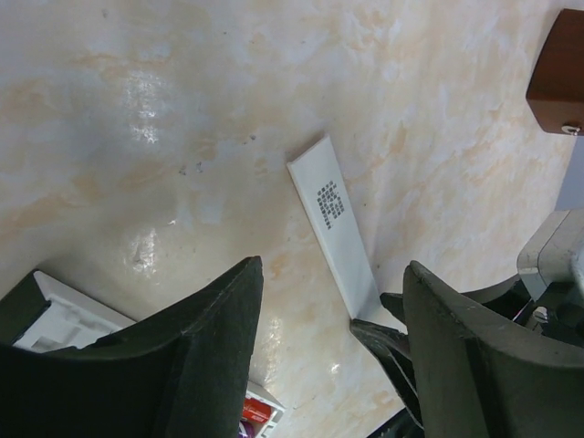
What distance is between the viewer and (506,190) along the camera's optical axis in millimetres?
400

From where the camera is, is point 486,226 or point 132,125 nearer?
point 132,125

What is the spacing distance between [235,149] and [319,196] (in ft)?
0.20

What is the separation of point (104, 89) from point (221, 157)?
0.167ft

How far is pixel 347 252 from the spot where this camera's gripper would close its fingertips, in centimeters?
10.4

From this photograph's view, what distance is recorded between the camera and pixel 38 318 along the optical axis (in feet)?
0.41

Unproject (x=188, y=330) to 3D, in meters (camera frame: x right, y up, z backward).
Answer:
(-0.021, -0.023, -0.084)

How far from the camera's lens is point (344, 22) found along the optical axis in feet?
0.63

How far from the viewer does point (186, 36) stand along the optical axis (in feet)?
0.48

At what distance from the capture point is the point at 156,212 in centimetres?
16.2

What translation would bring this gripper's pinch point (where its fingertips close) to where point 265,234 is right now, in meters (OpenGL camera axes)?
(-0.027, 0.011, -0.055)

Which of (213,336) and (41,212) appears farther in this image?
(41,212)

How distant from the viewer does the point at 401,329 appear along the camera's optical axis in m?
0.33

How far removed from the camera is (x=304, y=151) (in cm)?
20.2

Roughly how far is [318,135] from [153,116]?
8.5cm

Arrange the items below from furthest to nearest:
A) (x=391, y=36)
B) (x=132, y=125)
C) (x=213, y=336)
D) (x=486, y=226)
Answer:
(x=486, y=226)
(x=391, y=36)
(x=132, y=125)
(x=213, y=336)

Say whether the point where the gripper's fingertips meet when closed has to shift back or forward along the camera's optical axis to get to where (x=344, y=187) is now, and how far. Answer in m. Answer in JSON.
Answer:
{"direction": "forward", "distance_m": 0.076}

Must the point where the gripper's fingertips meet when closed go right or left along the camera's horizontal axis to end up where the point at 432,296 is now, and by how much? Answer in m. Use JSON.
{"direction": "right", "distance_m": 0.024}

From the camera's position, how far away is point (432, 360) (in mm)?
103

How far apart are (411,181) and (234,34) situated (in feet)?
0.55

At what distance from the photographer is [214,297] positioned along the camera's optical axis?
0.10 metres

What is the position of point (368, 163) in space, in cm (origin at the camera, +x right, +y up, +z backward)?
(4.7, 3.4, -23.8)

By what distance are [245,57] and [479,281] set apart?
383 millimetres

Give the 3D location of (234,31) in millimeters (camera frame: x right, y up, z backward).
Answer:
(-22, 74, -158)

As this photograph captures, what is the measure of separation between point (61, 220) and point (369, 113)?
0.16 m

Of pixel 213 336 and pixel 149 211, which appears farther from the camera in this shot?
pixel 149 211

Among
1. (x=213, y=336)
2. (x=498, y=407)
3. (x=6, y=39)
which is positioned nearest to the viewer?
(x=498, y=407)
